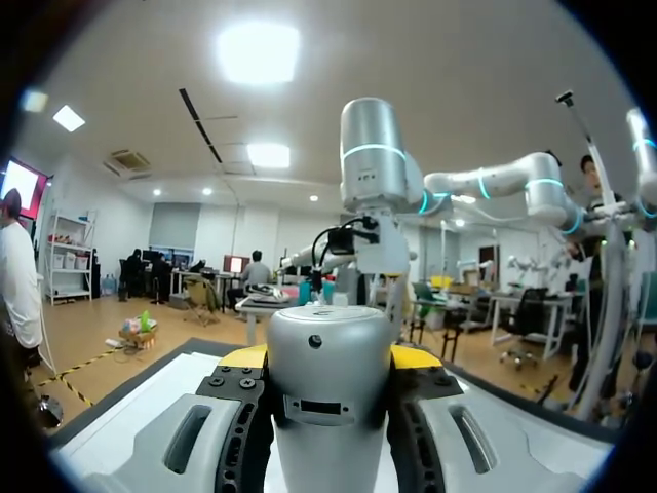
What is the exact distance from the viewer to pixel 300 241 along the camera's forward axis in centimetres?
462.5

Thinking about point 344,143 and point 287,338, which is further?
point 344,143

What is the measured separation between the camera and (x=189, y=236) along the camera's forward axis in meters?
4.221

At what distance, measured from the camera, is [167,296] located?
3.683 m

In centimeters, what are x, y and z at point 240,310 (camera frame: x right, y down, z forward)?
(-56.0, 34.0, 119.5)

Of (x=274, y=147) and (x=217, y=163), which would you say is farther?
(x=217, y=163)

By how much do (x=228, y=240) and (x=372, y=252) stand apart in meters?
4.760

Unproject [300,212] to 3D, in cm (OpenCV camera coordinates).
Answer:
(-73.7, -92.5, 468.2)

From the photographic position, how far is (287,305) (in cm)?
138.4

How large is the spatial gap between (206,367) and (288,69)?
2029 millimetres

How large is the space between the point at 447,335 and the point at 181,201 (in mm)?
5811

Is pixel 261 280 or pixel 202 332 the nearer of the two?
pixel 202 332

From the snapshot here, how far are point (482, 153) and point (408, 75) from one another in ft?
5.253

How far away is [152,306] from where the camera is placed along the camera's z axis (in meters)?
3.033

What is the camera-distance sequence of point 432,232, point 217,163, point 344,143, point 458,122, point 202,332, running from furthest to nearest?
1. point 432,232
2. point 217,163
3. point 202,332
4. point 458,122
5. point 344,143

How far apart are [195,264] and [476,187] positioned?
504.4cm

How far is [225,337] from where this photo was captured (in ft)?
8.237

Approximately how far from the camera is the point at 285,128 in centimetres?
229.0

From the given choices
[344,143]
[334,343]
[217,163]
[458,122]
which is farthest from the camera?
[217,163]

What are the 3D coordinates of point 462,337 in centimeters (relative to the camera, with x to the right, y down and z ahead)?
(212.1, 137.3, 295.2)

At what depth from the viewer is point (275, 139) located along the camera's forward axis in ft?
8.232

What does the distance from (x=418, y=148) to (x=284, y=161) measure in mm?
1968

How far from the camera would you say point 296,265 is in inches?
60.64
